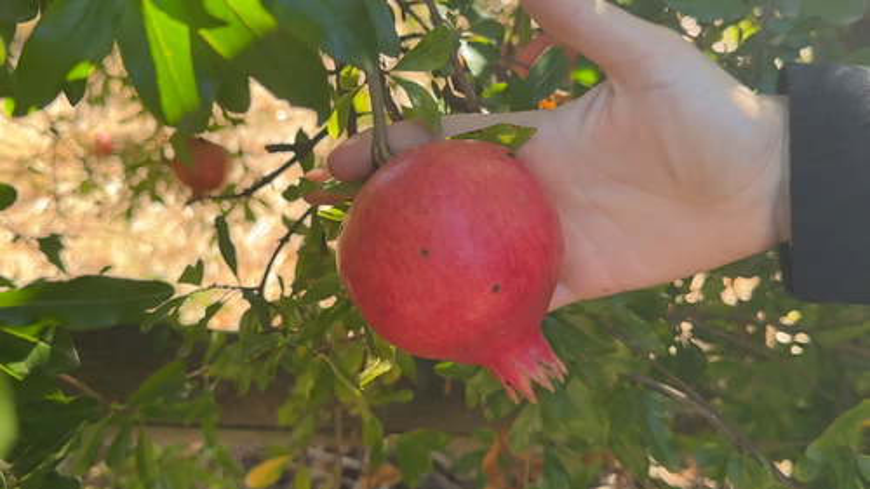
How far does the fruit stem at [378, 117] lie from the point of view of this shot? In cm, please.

30.1 centimeters

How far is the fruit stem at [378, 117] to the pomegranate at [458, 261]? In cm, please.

6.3 centimeters

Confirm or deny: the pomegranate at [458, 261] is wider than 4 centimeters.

Yes

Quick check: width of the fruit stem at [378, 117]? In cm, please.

0.5 centimeters

